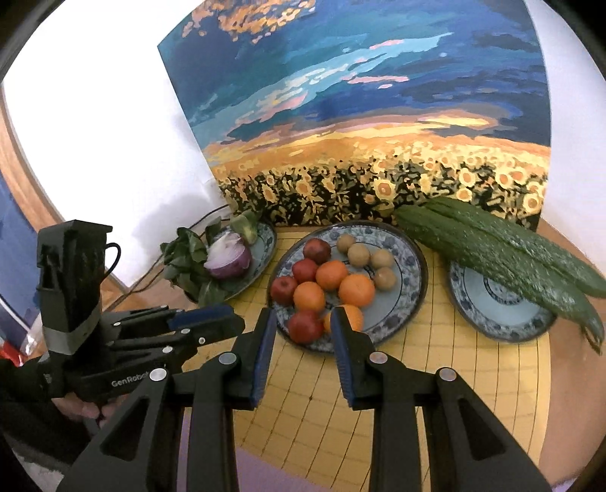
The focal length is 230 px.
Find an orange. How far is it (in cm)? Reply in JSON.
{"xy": [356, 289], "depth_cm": 20.5}
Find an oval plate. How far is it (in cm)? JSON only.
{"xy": [499, 313], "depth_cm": 15.5}
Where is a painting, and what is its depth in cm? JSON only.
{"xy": [322, 111], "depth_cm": 22.7}
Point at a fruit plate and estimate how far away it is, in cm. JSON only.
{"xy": [392, 308], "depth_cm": 20.8}
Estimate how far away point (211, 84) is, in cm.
24.2
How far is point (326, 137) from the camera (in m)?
0.248
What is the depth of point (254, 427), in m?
0.173
